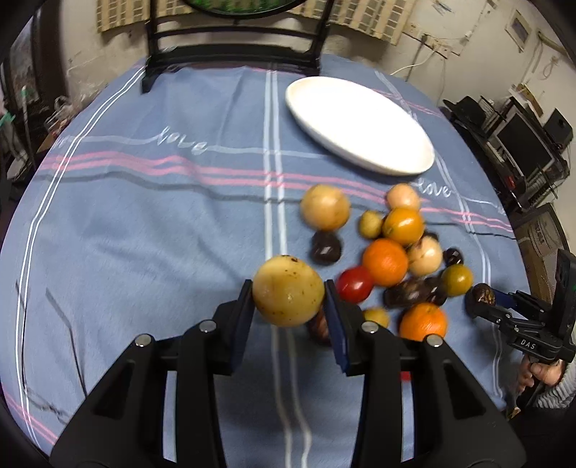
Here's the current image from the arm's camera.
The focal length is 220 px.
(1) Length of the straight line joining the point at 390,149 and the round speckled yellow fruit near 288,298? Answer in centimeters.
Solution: 30.7
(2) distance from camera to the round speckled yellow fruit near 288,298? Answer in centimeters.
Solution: 9.7
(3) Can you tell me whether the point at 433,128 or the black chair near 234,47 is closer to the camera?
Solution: black chair near 234,47
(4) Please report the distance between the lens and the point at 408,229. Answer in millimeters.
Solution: 179
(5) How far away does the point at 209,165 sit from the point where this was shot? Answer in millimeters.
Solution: 227
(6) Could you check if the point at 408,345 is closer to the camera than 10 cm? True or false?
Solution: True.
